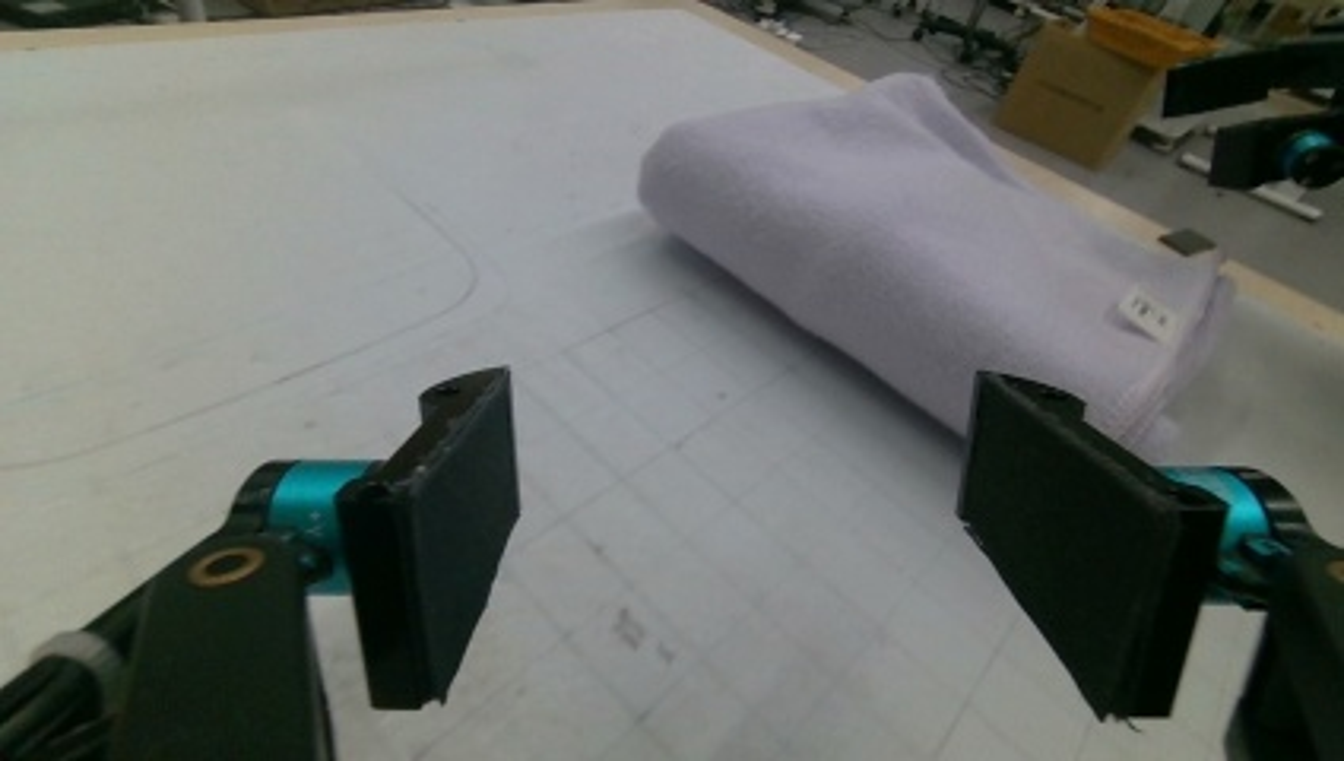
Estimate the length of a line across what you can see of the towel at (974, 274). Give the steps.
True span ≈ 17.3 cm
Opposite edges: (713, 117), (1172, 393)
Span in pixels = √((1172 - 713)² + (393 - 117)²) = 536 px
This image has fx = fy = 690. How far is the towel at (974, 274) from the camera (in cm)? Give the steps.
Depth = focal length · true span / span in pixels = 690 · 17.3 / 536 = 22.3 cm
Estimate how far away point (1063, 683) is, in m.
0.17
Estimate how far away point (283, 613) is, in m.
0.06
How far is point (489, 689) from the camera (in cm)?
13.9
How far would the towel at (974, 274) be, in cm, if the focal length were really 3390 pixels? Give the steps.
Depth = focal length · true span / span in pixels = 3390 · 17.3 / 536 = 109.4 cm
